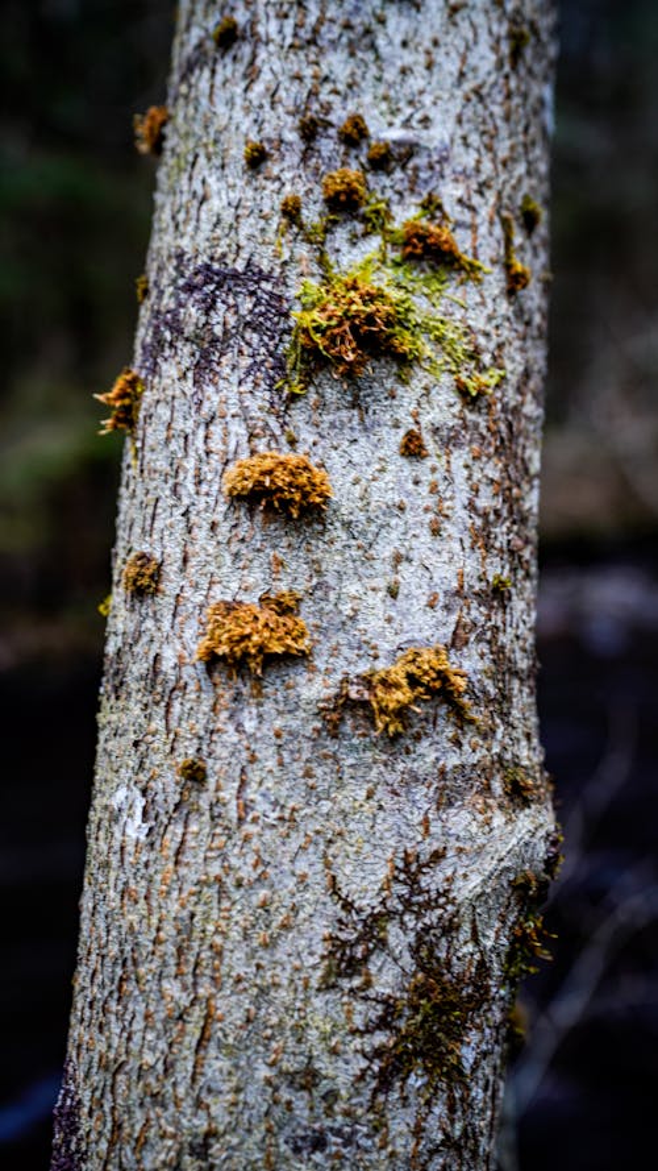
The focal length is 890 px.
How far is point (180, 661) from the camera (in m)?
0.332
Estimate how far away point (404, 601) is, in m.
0.333
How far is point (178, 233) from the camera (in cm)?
36.7
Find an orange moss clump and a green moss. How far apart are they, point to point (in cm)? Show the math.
Orange moss clump: pixel (254, 632), depth ≈ 31.9 cm
Green moss: pixel (352, 327), depth ≈ 33.7 cm
Offset in the image plane ≈ 11.9 cm
Depth offset = 33.7 - 31.9 = 1.8 cm
Total distance = sqrt(offset in the image plane^2 + depth offset^2) = sqrt(11.9^2 + 1.8^2) = 12.0 cm
